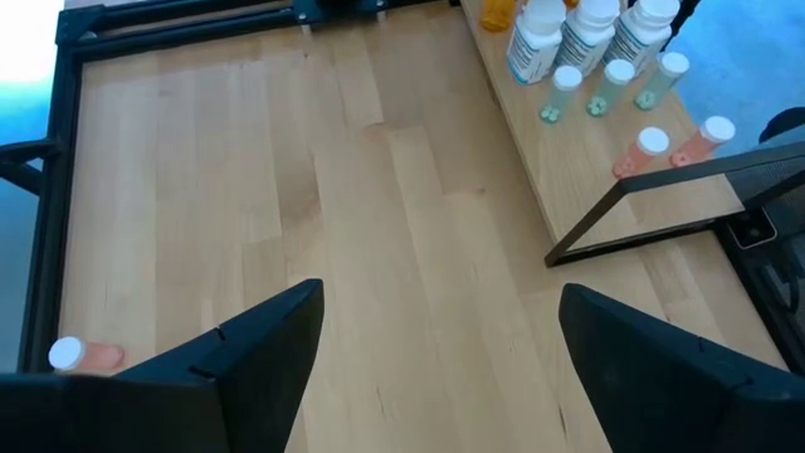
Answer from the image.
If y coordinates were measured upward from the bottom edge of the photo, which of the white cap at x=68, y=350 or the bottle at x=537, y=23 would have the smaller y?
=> the white cap
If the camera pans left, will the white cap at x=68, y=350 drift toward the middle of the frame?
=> yes
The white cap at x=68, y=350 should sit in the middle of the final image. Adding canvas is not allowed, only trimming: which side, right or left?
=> right
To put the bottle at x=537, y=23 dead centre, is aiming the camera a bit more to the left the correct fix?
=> no
